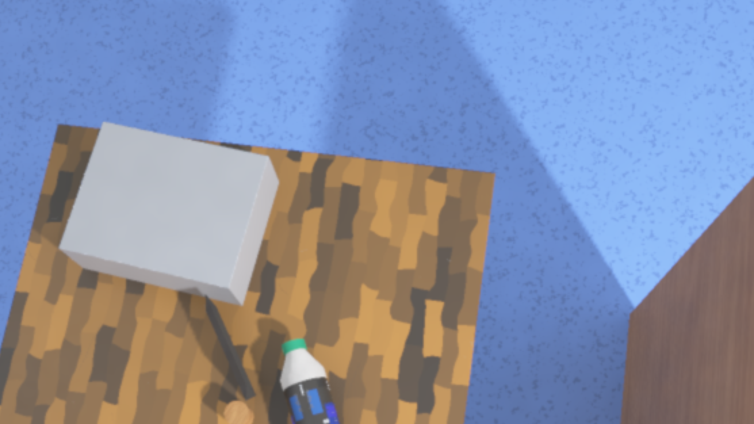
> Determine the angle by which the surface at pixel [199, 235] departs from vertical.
approximately 90°
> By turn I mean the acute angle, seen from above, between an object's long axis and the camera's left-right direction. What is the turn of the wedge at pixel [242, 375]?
approximately 64°
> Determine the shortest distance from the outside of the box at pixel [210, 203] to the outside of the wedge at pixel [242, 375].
approximately 8 millimetres
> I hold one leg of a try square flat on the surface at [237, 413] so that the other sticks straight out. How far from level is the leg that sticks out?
approximately 90°
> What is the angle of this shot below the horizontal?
approximately 69°
